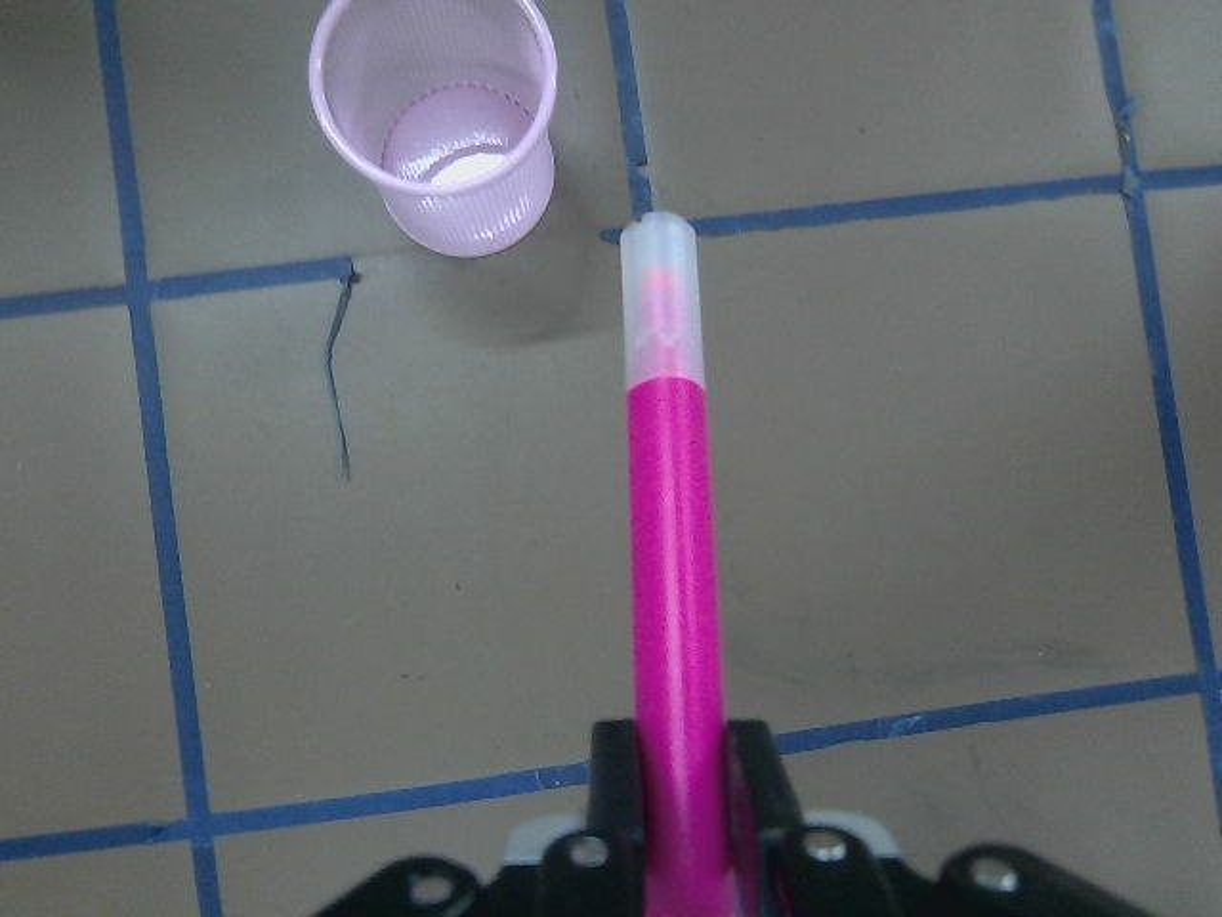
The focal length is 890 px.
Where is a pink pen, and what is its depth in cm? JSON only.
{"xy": [680, 717], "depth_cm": 14.7}
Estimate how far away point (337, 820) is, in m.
0.408
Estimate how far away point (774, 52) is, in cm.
42.7
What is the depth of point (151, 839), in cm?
40.4
